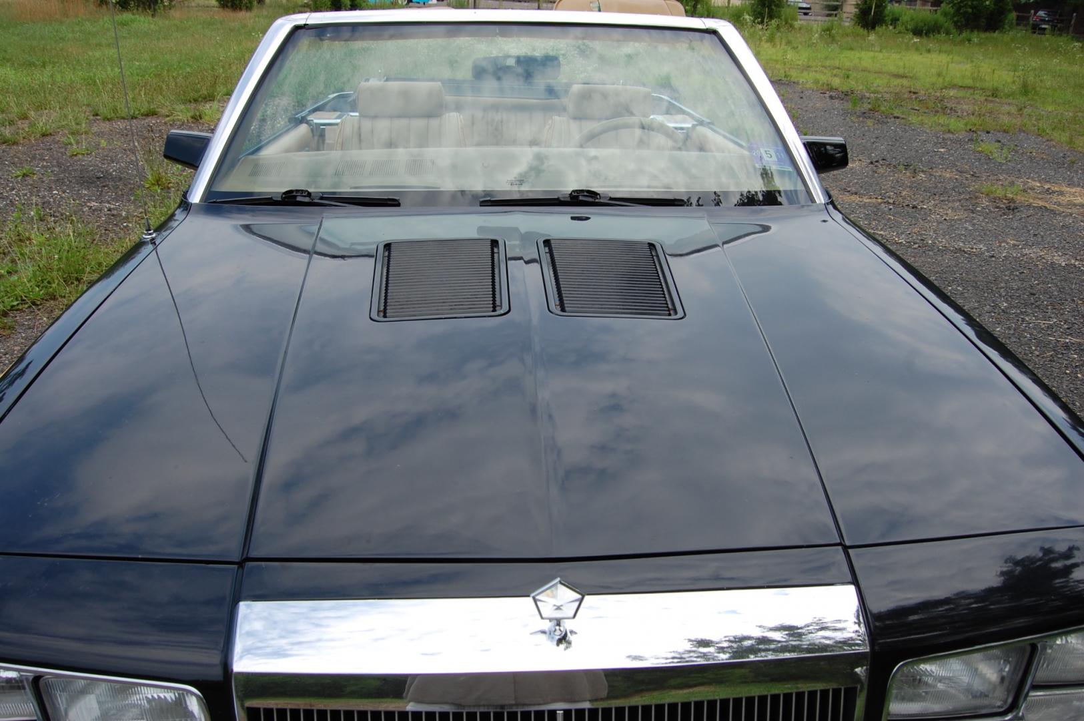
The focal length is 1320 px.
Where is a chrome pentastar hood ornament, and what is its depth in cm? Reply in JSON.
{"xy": [558, 611], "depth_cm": 151.7}
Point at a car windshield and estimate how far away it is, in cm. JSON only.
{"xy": [506, 118], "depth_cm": 285.3}
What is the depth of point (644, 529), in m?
1.618
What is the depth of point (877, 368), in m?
1.983
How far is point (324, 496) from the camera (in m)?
1.670
